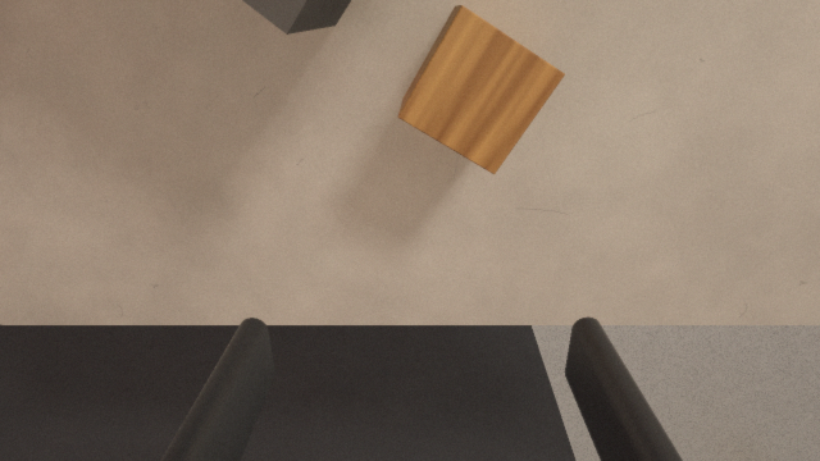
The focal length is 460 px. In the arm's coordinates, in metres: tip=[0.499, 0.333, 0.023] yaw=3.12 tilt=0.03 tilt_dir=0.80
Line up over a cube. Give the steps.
Cube: pixel (478, 90)
Going straight down, the gripper lands at: (421, 233)
Error right in the picture: about 0.016 m
Error up in the picture: about 0.060 m
Picture right, in the arm's axes = (cos(yaw), sin(yaw)) = (cos(3.12), sin(3.12)) = (-1.000, 0.022)
Picture up, in the arm's axes = (-sin(yaw), cos(yaw)) = (-0.022, -1.000)
Move = error right * picture right + error up * picture up = 0.016 * (-1.000, 0.022) + 0.060 * (-0.022, -1.000) = (-0.017, -0.060) m
New position = tip + move = (0.499, 0.333) + (-0.017, -0.060) = (0.482, 0.273) m
Distance to move = sqrt((-0.017)^2 + (-0.060)^2) = 0.062 m
Already lined up (within 0.02 m)? 0.062 >= 0.02, so no
